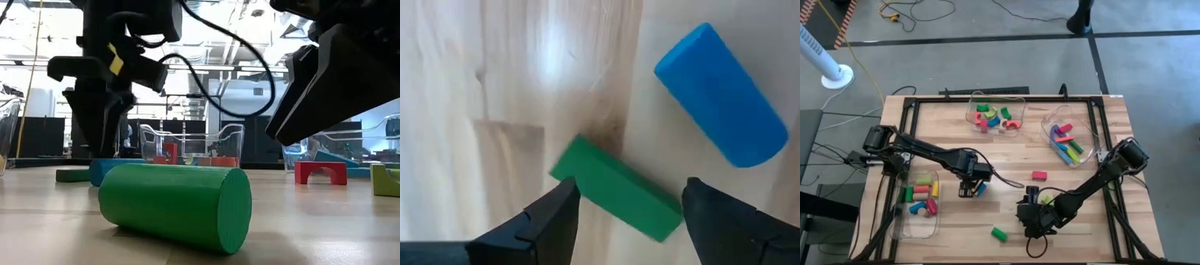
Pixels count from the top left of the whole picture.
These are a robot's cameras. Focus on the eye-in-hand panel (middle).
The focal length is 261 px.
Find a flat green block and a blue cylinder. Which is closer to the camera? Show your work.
Flat green block: at (616, 189), depth ≈ 13.9 cm
Blue cylinder: at (720, 95), depth ≈ 10.8 cm
Compare the depths: 10.8 < 13.9
Answer: blue cylinder
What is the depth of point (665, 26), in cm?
12.2
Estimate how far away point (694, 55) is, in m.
0.10
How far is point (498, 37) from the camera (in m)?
0.13
